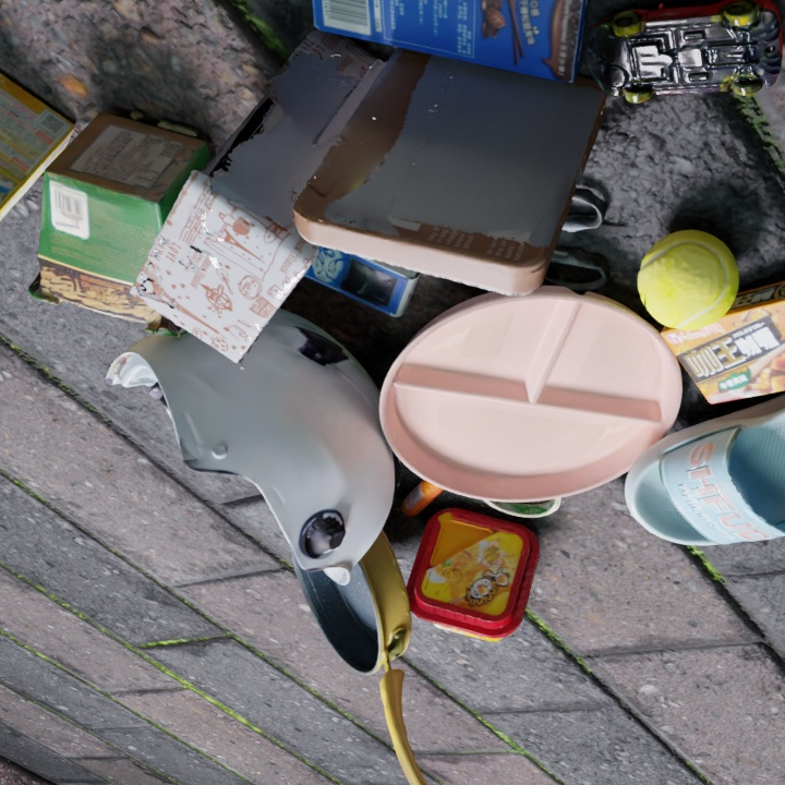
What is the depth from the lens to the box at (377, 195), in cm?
57.8
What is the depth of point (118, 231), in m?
0.651
